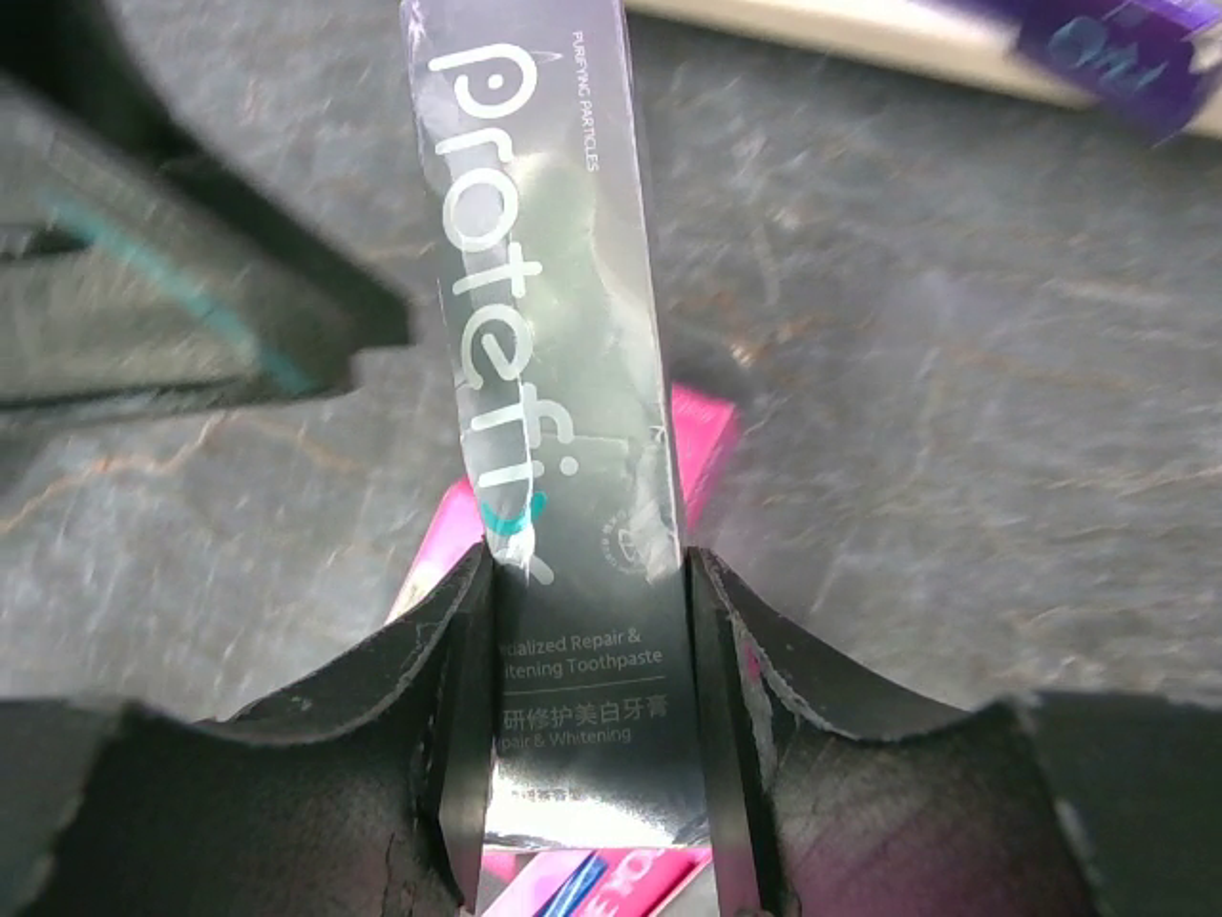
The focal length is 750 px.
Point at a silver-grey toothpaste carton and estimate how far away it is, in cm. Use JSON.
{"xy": [520, 81], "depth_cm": 14.4}
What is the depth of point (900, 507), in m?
0.253
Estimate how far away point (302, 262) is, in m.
0.185
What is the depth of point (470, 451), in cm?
14.1
